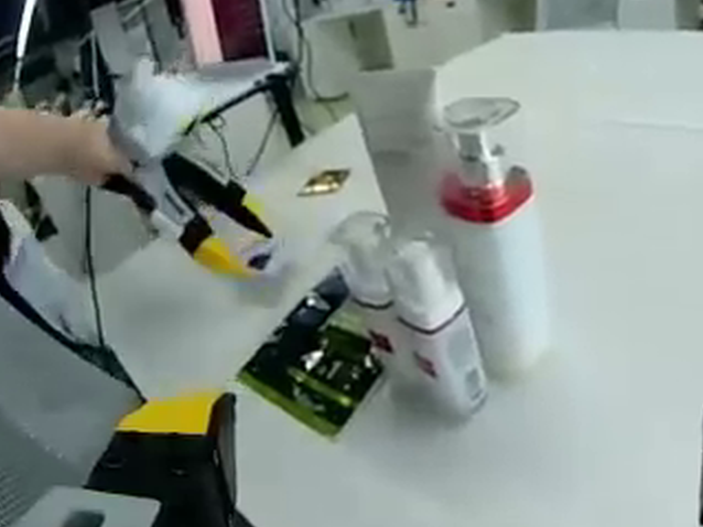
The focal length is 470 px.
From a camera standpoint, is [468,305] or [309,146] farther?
[309,146]

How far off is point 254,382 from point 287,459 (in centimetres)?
8.0

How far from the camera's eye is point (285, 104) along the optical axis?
920mm

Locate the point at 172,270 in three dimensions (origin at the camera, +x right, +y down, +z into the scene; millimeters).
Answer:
(-220, 15, 541)

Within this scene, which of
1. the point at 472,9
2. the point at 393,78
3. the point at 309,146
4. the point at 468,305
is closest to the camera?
the point at 393,78

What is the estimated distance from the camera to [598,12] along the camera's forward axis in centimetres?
153.7

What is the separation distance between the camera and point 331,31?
3.435m

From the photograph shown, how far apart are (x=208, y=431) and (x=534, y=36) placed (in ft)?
3.976

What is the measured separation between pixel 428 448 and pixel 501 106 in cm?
19.3

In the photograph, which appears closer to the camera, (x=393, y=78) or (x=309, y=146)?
(x=393, y=78)

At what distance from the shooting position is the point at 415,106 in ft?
0.708

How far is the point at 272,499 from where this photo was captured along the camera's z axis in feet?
0.842

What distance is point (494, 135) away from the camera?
0.193 m

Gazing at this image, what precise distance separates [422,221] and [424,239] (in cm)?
4.0

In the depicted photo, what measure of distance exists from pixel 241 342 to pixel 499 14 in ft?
8.768

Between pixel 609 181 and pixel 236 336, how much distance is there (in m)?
0.384

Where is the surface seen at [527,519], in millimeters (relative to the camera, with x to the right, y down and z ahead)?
(80, 134, 198)

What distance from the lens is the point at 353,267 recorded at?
23.9 centimetres

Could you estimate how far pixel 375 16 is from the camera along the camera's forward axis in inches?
119.90

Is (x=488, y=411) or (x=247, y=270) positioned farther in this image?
(x=247, y=270)

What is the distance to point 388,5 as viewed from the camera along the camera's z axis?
2.762 meters

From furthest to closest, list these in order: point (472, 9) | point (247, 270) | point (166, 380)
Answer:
point (472, 9) > point (247, 270) > point (166, 380)

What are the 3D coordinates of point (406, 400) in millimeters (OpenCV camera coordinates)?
(32, 89, 290)
